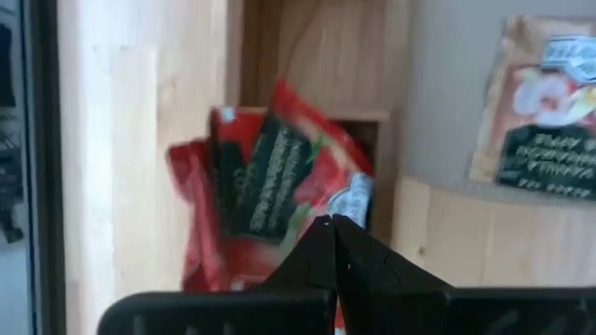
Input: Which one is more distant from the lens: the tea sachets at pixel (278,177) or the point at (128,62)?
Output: The point at (128,62)
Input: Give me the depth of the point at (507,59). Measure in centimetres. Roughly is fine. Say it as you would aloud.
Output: Thirteen centimetres
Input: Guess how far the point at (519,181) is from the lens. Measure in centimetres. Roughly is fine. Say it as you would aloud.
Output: Fourteen centimetres
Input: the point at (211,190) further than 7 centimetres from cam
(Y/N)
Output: Y
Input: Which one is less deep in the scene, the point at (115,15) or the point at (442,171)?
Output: The point at (442,171)
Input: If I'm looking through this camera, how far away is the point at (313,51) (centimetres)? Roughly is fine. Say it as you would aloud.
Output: Sixteen centimetres
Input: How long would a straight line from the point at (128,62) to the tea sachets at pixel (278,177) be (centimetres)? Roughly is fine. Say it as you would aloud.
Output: Eighteen centimetres
